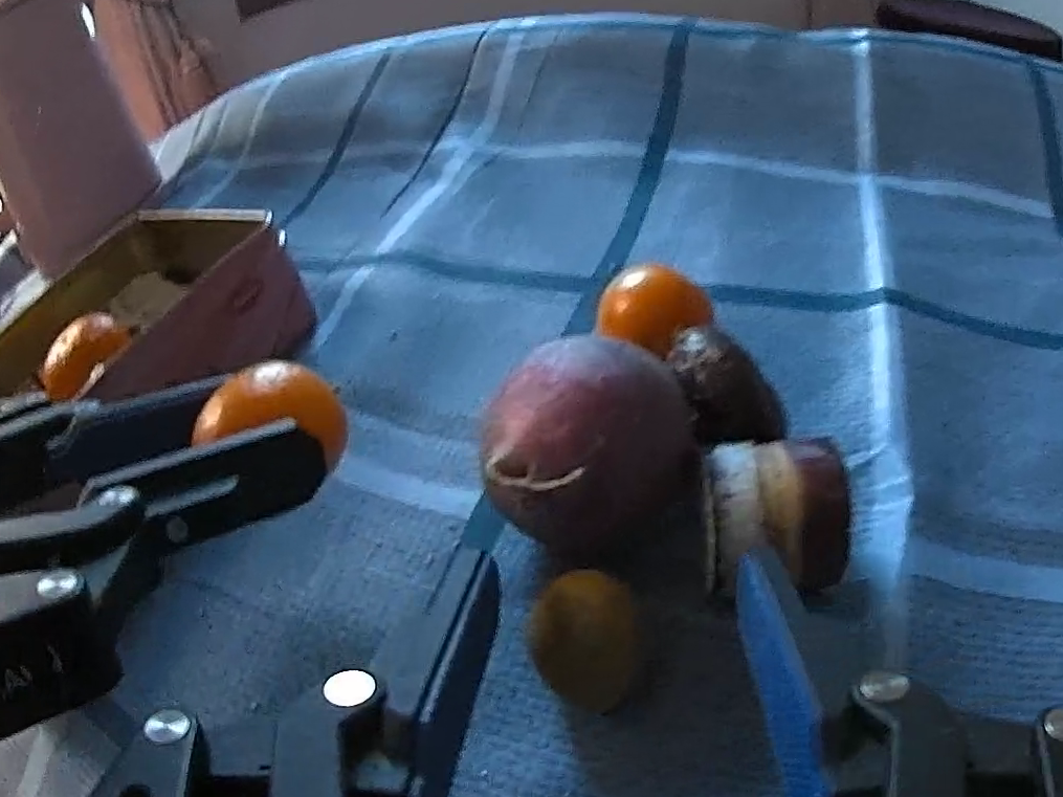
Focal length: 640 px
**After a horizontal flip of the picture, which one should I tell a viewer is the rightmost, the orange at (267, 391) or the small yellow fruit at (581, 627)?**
The orange.

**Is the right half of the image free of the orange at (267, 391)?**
Yes.

